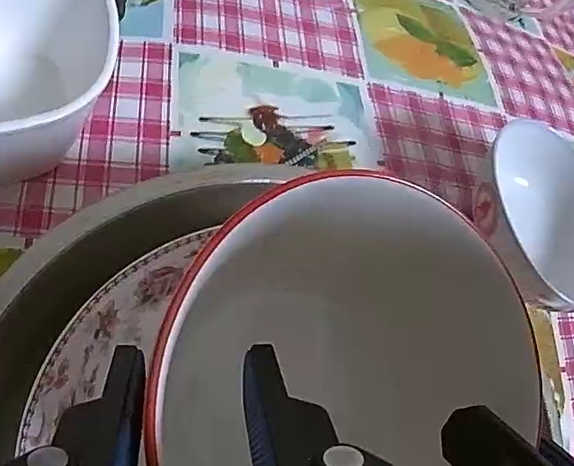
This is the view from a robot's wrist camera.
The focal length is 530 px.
Let me know the depth of pixel (272,153). -> 277 mm
Let me know the depth of pixel (395,392). -> 168 mm
Let me know the depth of pixel (556,116). -> 405 mm
